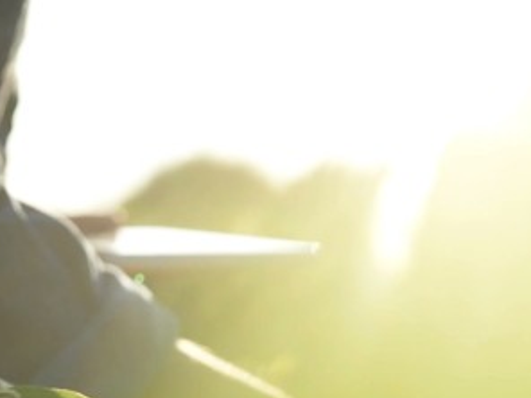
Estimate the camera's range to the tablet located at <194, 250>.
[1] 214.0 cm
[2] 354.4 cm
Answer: 1
